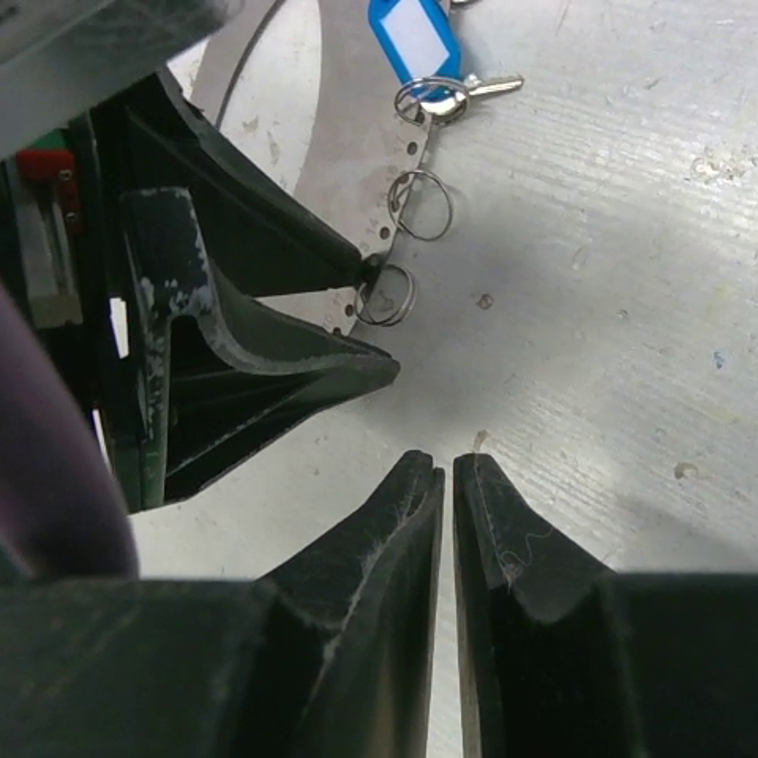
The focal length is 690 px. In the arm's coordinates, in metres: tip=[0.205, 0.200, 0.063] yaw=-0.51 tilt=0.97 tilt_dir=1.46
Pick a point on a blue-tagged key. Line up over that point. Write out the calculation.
Blue-tagged key: at (424, 56)
Spot straight below the gripper: (552, 437)
Offset right in the image ≈ -0.042 m
Offset up in the image ≈ 0.120 m
Image right, in the arm's axes = (cos(yaw), sin(yaw)) = (cos(-0.51), sin(-0.51)) = (0.873, -0.488)
Image up, in the arm's axes = (-sin(yaw), cos(yaw)) = (0.488, 0.873)
Move = offset right × image right + offset up × image up = -0.042 × (0.873, -0.488) + 0.120 × (0.488, 0.873) = (0.022, 0.125) m
New position = tip + move = (0.205, 0.200) + (0.022, 0.125) = (0.227, 0.325) m
Distance to move = √(0.022² + 0.125²) = 0.127 m
Lined up to begin with (within 0.02 m)? 0.127 ≥ 0.02, so no
